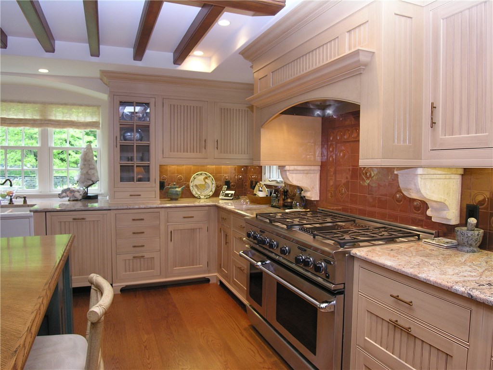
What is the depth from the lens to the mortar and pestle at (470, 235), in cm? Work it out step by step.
Edges: (469, 217), (469, 252)
True span across the line of sight: about 18.1 cm
Span in the image = 252 - 217 = 35 px
Focal length: about 340 px
Depth = focal length * true span / span in the image = 340 * 18.1 / 35 = 175.8 cm
